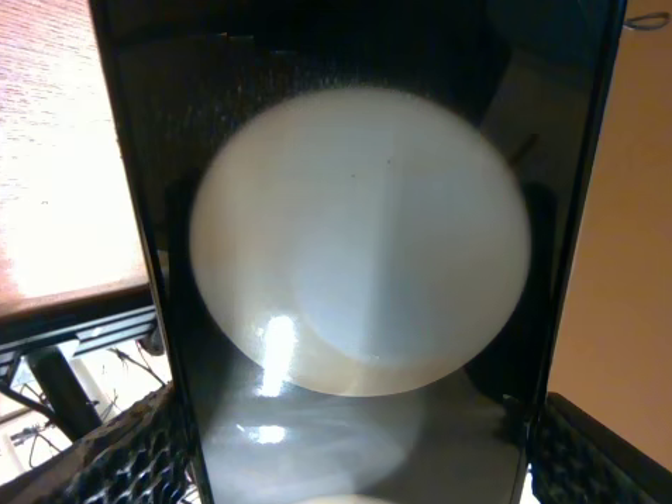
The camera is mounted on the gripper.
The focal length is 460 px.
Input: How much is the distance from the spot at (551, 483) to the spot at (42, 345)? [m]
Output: About 0.443 m.
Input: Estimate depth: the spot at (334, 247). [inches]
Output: About 3.0 in.
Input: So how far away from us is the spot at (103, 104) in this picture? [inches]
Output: I'd estimate 11.1 in.
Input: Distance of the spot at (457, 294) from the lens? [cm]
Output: Looks like 8.0 cm.
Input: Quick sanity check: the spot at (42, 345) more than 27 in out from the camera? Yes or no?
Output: no
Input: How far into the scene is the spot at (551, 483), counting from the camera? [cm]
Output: Around 8.5 cm.
